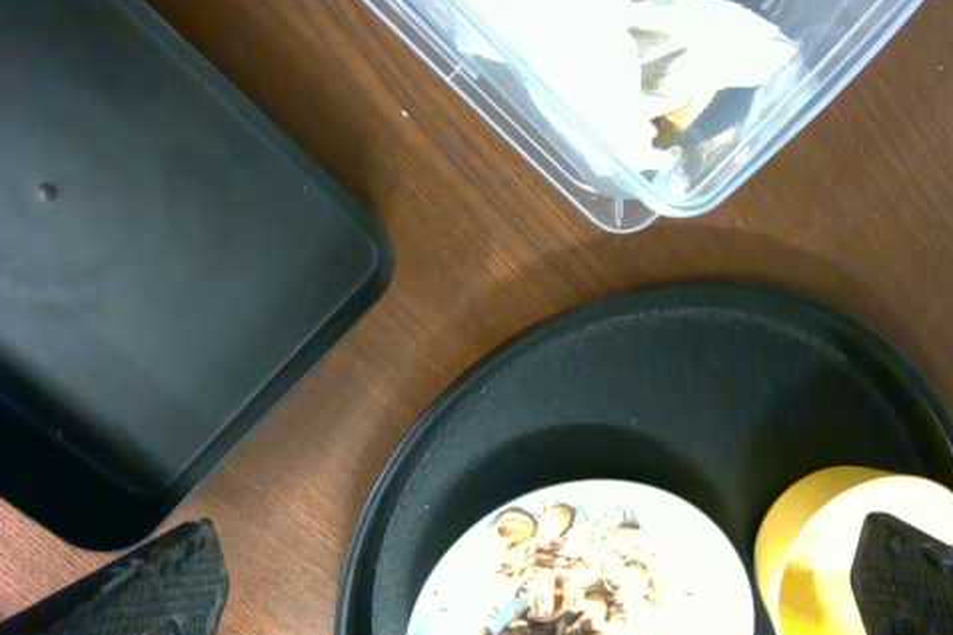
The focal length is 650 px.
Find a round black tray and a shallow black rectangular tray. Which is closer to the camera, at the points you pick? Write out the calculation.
Round black tray: pixel (700, 390), depth: about 34.7 cm
Shallow black rectangular tray: pixel (146, 260), depth: about 29.1 cm
Depths: 29.1 < 34.7
Closer: shallow black rectangular tray
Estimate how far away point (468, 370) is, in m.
0.322
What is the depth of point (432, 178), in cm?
31.1
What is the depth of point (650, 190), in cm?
28.6
